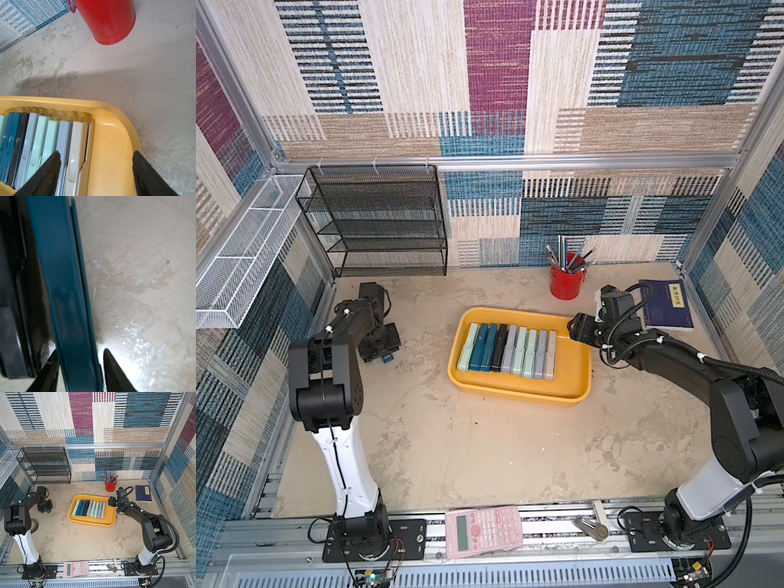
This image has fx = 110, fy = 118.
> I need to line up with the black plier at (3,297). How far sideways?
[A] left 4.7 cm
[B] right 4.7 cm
[A] left 4.7 cm
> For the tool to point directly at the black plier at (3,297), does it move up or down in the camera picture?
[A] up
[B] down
[A] up
